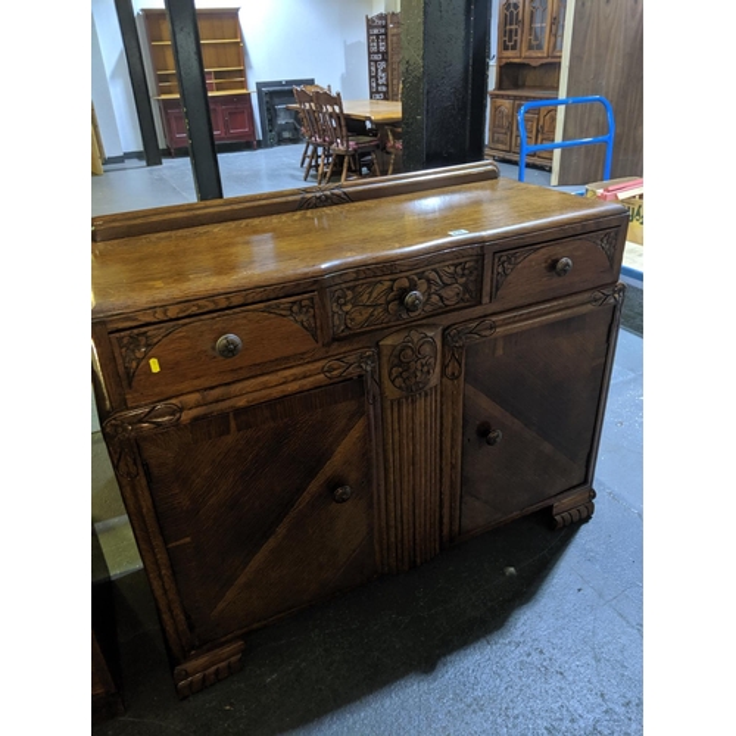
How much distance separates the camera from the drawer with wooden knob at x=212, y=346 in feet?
About 4.5 ft.

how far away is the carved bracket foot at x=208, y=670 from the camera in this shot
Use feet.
The carved bracket foot at x=208, y=670 sits about 5.4 ft away.

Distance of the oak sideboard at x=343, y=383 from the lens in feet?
Looks like 5.0 ft.

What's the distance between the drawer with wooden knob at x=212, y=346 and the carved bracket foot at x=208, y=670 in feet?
Straight line: 2.4 ft.

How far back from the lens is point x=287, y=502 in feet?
Approximately 5.1 ft.

